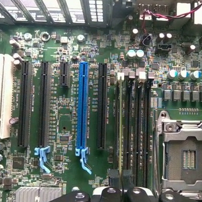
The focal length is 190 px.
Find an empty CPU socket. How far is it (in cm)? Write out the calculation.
Location: (190, 154)
Opposite edges: (188, 120), (190, 193)
Size in pixels = √((190 - 188)² + (193 - 120)²) = 73 px
Physical size ≈ 7.8 cm
Distance from the camera = focal length · physical size / size in pixels = 190 · 7.8 / 73 = 20.3 cm
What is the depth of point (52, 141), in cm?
20.5
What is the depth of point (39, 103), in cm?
20.4
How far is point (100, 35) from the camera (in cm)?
21.3
